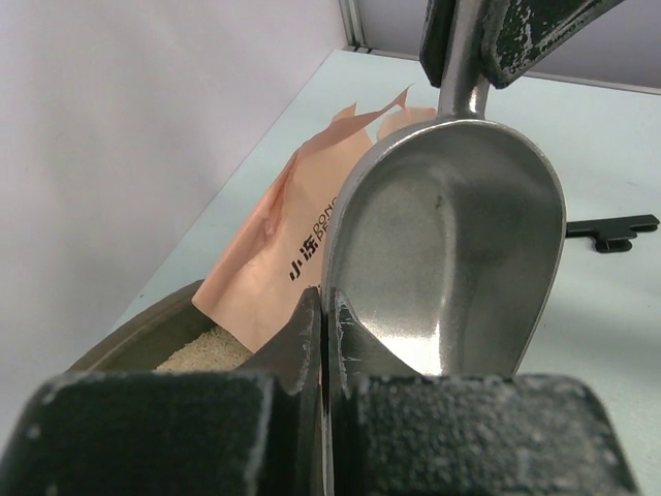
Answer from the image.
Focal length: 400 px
Check: the spot at [387, 152] nearer than 3 inches to camera? (yes/no) No.
What's the straight distance from the spot at [387, 152] over to the spot at [3, 206]? Approximately 17.3 inches.
Guess how far the spot at [3, 206] is from the lens. Approximately 15.7 inches.
Estimate the distance that separates the spot at [381, 283] and the spot at [493, 209]. Approximately 2.1 inches.
the depth at the spot at [546, 256]? Approximately 5.8 inches.
In terms of distance to the camera, which is greater: the spot at [381, 283] or the spot at [202, 238]? The spot at [202, 238].
